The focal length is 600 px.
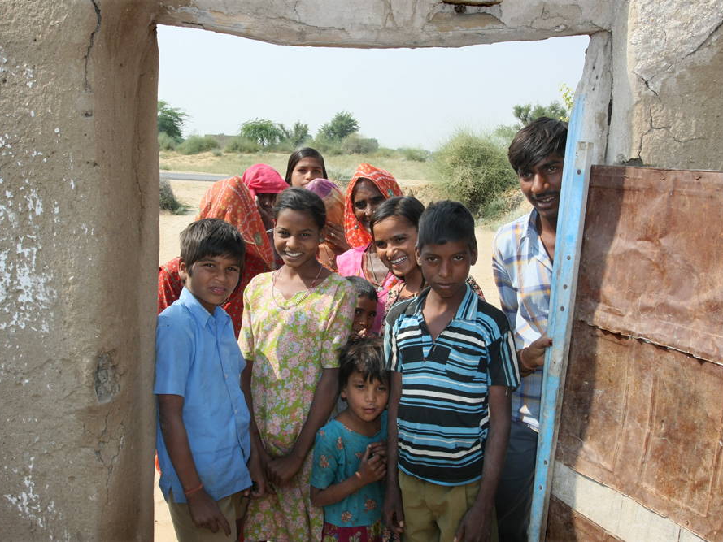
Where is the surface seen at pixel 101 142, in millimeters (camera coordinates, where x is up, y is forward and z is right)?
(399, 1846, -808)

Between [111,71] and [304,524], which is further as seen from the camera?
[304,524]

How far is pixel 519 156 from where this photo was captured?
239 centimetres

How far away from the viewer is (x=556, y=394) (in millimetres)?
2080

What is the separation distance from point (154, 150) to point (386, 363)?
3.80 ft

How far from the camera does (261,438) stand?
2.48 metres

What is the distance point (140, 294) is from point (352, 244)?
1693 mm

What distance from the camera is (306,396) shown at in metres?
2.43

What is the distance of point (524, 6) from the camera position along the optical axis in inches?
77.0

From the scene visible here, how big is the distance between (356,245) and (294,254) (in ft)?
3.56

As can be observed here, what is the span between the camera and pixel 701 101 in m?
1.84

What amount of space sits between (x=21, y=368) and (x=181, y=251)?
70cm

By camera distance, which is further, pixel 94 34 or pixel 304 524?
pixel 304 524

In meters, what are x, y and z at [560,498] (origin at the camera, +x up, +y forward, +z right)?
(-0.81, 2.13, 0.71)

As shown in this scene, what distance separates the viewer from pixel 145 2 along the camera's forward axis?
1884 mm

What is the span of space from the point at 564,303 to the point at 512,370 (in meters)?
0.30

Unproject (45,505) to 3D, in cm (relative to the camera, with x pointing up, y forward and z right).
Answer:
(-77, 195, -104)

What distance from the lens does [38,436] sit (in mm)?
1909

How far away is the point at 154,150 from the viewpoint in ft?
7.00

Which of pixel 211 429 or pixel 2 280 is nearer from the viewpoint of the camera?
pixel 2 280

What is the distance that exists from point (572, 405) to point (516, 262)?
62cm
